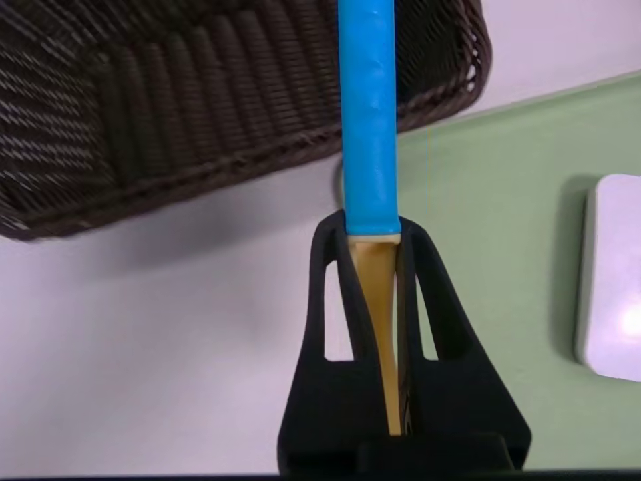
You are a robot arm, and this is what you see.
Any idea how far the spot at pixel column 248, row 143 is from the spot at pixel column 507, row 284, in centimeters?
Somewhere around 21.4 centimeters.
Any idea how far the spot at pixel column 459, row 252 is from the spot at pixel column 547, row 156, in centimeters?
Somewhere around 9.6 centimeters.
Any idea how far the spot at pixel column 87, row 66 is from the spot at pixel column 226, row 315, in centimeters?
Somewhere around 22.8 centimeters.
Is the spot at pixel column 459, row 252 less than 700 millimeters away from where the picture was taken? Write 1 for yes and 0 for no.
1
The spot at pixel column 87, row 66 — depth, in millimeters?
I'd estimate 349 millimeters.
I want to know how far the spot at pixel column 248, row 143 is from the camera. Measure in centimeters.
Close to 32.7 centimeters.
